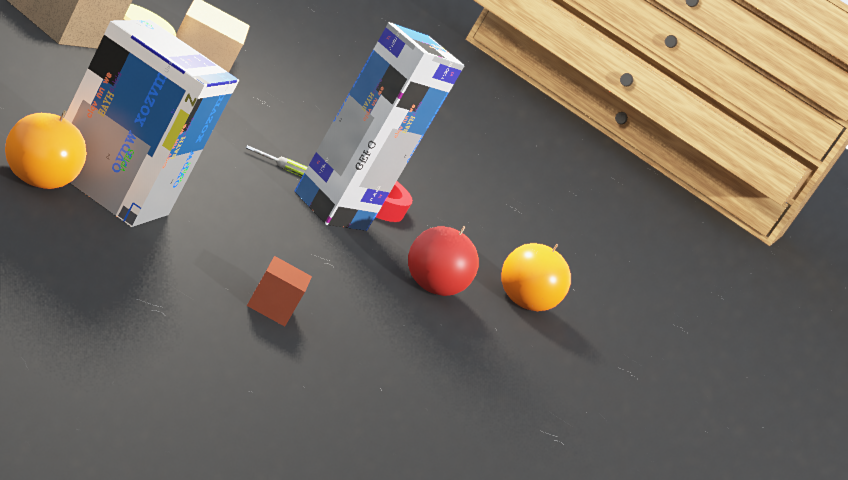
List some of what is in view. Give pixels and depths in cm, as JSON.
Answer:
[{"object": "box", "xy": [144, 118], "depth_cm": 110.0}]

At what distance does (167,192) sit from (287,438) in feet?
1.01

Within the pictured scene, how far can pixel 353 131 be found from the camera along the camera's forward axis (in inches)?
53.88

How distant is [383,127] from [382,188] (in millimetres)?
89

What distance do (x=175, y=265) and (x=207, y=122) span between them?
0.14 meters

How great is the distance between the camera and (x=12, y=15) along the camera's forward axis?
4.704ft

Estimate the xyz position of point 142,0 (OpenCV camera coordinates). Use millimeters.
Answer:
(-401, -341, 1759)

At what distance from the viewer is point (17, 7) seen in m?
1.46

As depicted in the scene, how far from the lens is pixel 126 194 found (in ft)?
3.67

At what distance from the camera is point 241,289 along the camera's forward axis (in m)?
1.13

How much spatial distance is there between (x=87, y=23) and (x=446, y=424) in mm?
676

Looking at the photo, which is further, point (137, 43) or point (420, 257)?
point (420, 257)

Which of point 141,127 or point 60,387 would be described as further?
point 141,127

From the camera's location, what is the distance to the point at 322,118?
1725 millimetres

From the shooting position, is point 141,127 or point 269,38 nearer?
point 141,127

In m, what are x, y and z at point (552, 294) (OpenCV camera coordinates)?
(0.151, 0.064, 1.453)

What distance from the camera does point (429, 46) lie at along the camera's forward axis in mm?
1352

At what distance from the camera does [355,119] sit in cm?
136.8
